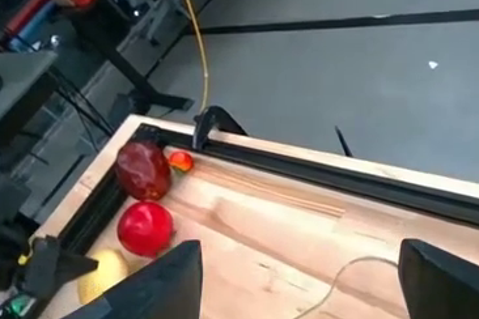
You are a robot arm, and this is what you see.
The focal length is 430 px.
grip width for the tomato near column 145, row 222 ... 67 mm
